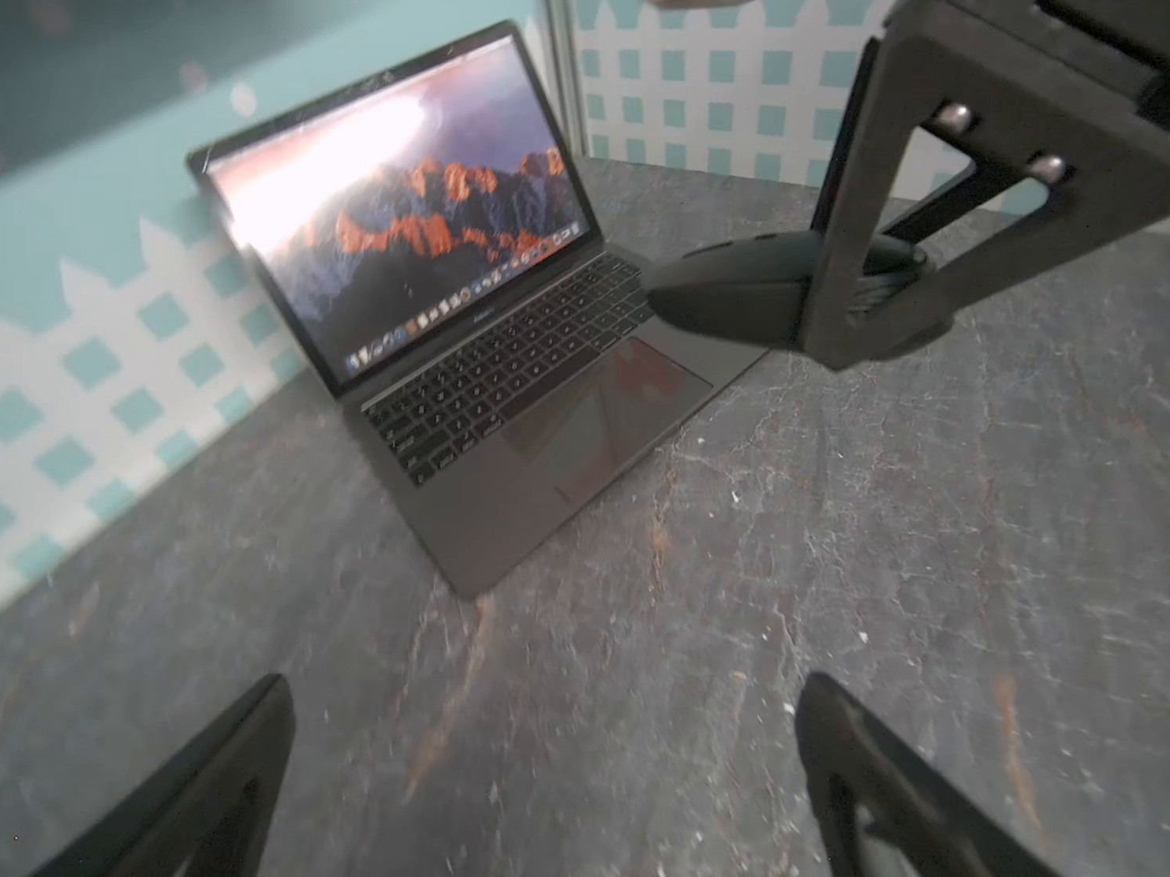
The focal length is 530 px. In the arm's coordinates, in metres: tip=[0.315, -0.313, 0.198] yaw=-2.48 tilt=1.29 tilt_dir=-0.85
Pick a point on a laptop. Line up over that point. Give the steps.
Laptop: pixel (515, 374)
Spot straight below the gripper: (632, 875)
Offset right in the picture ≈ -0.057 m
Offset up in the picture ≈ 0.301 m
Picture right, in the arm's axes = (cos(yaw), sin(yaw)) = (cos(-2.48), sin(-2.48)) = (-0.789, -0.614)
Picture up, in the arm's axes = (-sin(yaw), cos(yaw)) = (0.614, -0.789)
Move = offset right × picture right + offset up × picture up = -0.057 × (-0.789, -0.614) + 0.301 × (0.614, -0.789) = (0.230, -0.202) m
Target = tip + move = (0.315, -0.313) + (0.230, -0.202) = (0.545, -0.515) m
Distance to move = √(0.230² + (-0.202)²) = 0.306 m
Lined up already (within 0.02 m)? 0.306 ≥ 0.02, so no
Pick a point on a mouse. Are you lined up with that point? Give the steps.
Mouse: pixel (727, 292)
Spot straight below the gripper: (632, 875)
Offset right in the picture ≈ 0.061 m
Offset up in the picture ≈ 0.113 m
Picture right, in the arm's axes = (cos(yaw), sin(yaw)) = (cos(-2.48), sin(-2.48)) = (-0.789, -0.614)
Picture up, in the arm's axes = (-sin(yaw), cos(yaw)) = (0.614, -0.789)
Move = offset right × picture right + offset up × picture up = 0.061 × (-0.789, -0.614) + 0.113 × (0.614, -0.789) = (0.021, -0.127) m
Target = tip + move = (0.315, -0.313) + (0.021, -0.127) = (0.336, -0.440) m
Distance to move = √(0.021² + (-0.127)²) = 0.129 m
Lined up (within 0.02 m)? 0.129 ≥ 0.02, so no
